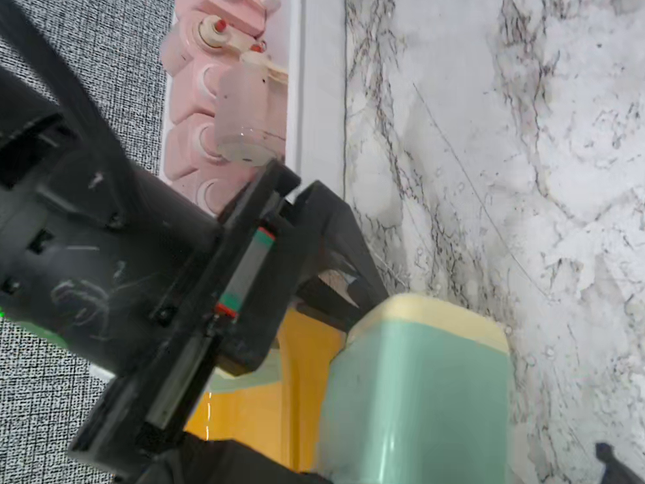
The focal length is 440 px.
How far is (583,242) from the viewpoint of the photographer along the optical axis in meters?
0.214

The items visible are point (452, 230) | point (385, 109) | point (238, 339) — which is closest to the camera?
point (238, 339)

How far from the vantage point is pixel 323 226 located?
0.584ft

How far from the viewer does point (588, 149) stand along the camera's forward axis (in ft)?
0.711

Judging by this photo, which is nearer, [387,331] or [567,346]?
[387,331]

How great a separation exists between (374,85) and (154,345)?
0.265 meters

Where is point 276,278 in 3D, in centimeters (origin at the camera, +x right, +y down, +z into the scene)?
(-1.5, 1.2, 15.8)

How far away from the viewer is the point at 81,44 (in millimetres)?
654

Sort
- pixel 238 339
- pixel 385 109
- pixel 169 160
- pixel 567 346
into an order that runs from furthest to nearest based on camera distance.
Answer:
1. pixel 169 160
2. pixel 385 109
3. pixel 567 346
4. pixel 238 339

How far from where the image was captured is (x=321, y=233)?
177 mm

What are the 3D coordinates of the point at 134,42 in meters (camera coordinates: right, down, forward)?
(-0.280, -0.283, 0.699)

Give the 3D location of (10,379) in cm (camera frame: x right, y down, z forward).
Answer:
(-35.9, 15.0, 56.1)

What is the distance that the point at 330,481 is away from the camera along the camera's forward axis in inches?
6.27

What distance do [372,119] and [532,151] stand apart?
0.445 ft

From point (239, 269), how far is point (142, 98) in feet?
2.061

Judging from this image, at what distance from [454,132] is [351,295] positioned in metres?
0.147

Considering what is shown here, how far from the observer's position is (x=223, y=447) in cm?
14.5

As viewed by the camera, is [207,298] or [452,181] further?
[452,181]

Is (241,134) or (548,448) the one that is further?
(241,134)

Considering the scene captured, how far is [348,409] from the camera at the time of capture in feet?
0.542

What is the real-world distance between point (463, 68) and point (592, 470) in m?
0.231

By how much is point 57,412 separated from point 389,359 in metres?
0.578

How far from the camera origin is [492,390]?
0.153 m
